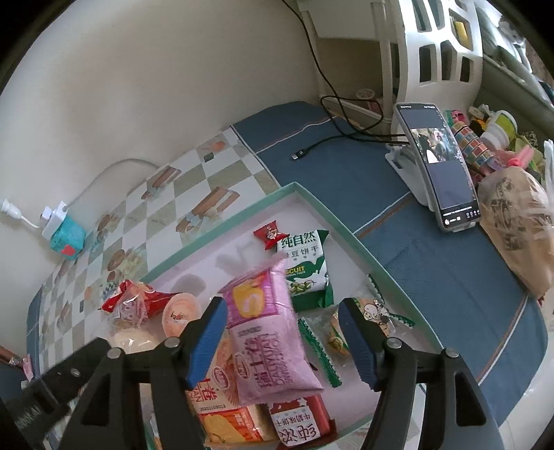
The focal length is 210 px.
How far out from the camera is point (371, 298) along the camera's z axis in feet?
0.518

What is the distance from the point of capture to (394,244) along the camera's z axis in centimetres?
20.1

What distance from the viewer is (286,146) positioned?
0.330m

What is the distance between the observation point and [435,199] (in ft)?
0.601

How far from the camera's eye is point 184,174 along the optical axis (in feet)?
1.202

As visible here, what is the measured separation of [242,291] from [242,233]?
113 mm

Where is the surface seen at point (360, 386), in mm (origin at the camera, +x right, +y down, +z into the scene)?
(67, 119, 140)

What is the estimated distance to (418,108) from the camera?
0.607 feet

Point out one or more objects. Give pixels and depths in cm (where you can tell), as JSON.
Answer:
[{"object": "printed brown bag", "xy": [519, 225]}, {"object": "pink packet", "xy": [270, 336], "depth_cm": 12.5}, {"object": "small red candy", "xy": [272, 235], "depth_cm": 22.0}, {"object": "white stand", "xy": [413, 179], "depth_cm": 23.2}, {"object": "loose black cable", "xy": [301, 152]}, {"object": "green biscuit packet", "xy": [305, 263], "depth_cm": 18.0}]

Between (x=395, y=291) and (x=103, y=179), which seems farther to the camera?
(x=103, y=179)

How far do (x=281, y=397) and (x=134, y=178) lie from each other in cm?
52.3

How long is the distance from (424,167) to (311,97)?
41.3 cm

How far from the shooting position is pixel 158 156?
0.405 meters

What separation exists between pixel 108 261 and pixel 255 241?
11.83 inches

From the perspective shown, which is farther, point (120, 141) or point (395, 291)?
point (120, 141)

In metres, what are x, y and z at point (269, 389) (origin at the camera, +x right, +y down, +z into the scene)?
(-0.007, 0.093, 0.113)

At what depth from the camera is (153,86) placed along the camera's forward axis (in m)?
0.285

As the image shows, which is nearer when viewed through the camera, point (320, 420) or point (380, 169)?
point (320, 420)
